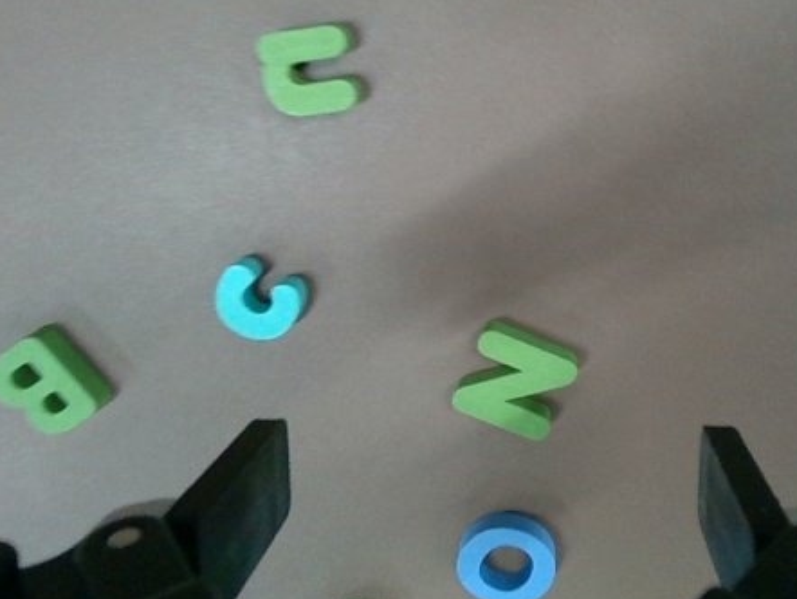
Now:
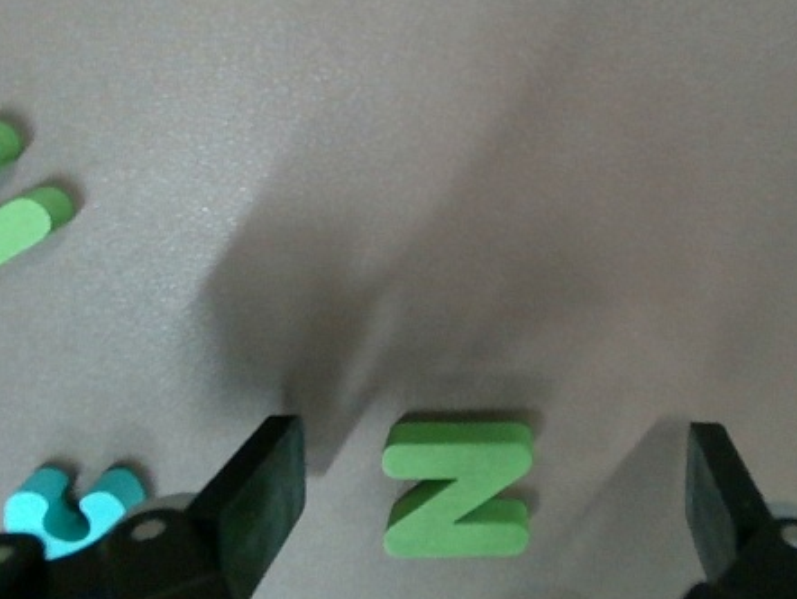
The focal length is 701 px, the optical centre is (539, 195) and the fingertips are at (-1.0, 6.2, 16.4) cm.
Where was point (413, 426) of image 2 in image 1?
[505, 325]
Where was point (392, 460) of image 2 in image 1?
[486, 342]
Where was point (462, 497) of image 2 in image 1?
[519, 385]
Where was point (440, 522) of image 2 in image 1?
[497, 396]
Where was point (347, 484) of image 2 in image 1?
[443, 348]
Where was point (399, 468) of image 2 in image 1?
[489, 349]
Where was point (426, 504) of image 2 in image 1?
[493, 380]
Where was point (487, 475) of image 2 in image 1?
[543, 376]
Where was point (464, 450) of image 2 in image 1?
[535, 353]
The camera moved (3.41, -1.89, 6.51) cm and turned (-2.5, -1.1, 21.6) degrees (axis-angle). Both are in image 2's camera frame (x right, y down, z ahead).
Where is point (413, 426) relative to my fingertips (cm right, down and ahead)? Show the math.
In image 1: (505, 325)
Lens distortion: small
Without the rotation = (505, 325) rotated by (2.5, 1.1, -21.6) degrees = (563, 295)
Disparity in x = 563 - 413 = 150 px
Pixels from centre = 563 - 539 = 24 px
Depth = (focal length * move right - pixels from centre * move ahead) / disparity = (701 * 3.41 - 24 * 6.51) / 150 = (2390.41 - 156.24) / 150 = 2234.17 / 150 = 14.9 cm
Right of the camera = (x - centre x) * depth / focal length = (413 - 539) * 14.9 / 701 = -2.7 cm
Down from the camera = (y - centre y) * depth / focal length = (426 - 195) * 14.9 / 701 = 4.9 cm
From the fingertips = (right, down, depth) - fingertips = (-2.7, 4.9, 14.9) - (-1.0, 6.2, 16.4) = (-1.7, -1.3, -1.5) cm
Between the fingers? maybe
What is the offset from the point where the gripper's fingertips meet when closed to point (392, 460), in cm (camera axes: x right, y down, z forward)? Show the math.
In image 1: (486, 342)
Lens distortion: small
Without the rotation = (486, 342) rotated by (2.5, 1.1, -21.6) degrees = (551, 318)
Disparity in x = 551 - 392 = 159 px
Pixels from centre = 551 - 539 = 12 px
Depth = (focal length * move right - pixels from centre * move ahead) / disparity = (701 * 3.41 - 12 * 6.51) / 159 = (2390.41 - 78.12) / 159 = 2312.29 / 159 = 14.5 cm
Right of the camera = (x - centre x) * depth / focal length = (392 - 539) * 14.5 / 701 = -3.0 cm
Down from the camera = (y - centre y) * depth / focal length = (460 - 195) * 14.5 / 701 = 5.5 cm
From the fingertips = (right, down, depth) - fingertips = (-3.0, 5.5, 14.5) - (-1.0, 6.2, 16.4) = (-2.0, -0.7, -1.9) cm
Between the fingers? maybe
